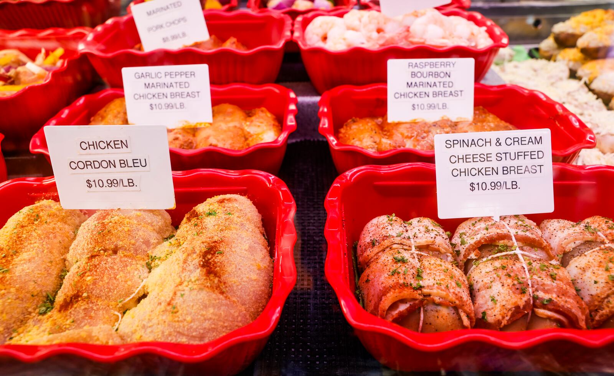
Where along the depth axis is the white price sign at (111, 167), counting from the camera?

353 mm

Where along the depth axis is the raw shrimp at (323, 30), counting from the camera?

502 mm

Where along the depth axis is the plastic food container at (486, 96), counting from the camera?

474 mm

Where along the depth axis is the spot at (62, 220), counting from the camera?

364 mm

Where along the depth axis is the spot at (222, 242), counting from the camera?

332 mm

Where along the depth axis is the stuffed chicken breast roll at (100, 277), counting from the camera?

322 mm

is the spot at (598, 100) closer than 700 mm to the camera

yep

